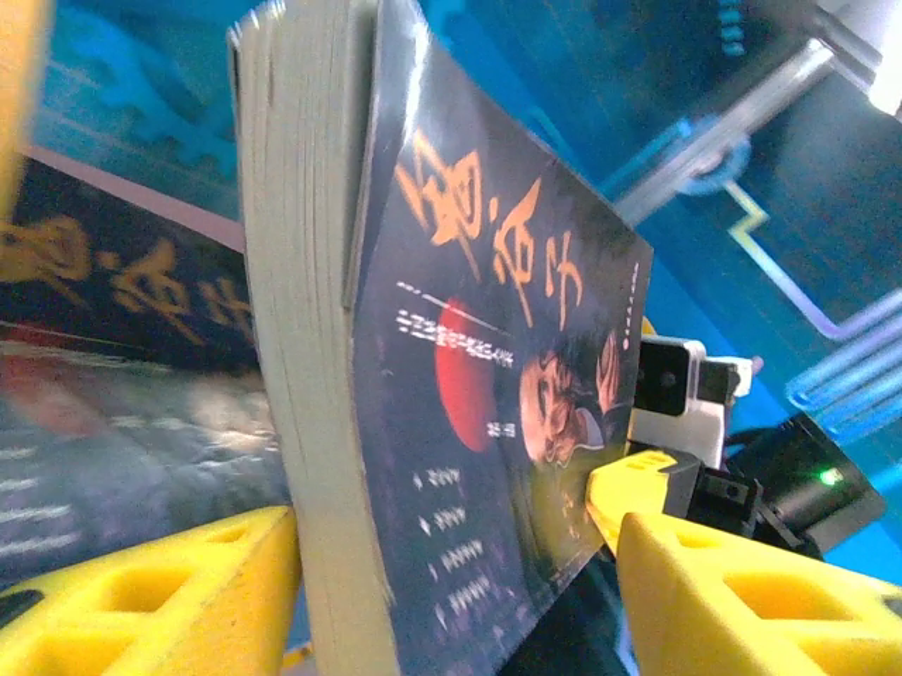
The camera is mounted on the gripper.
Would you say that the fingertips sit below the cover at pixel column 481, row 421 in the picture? yes
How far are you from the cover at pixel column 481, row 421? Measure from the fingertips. 5.2 centimeters
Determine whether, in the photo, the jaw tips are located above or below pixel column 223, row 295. below
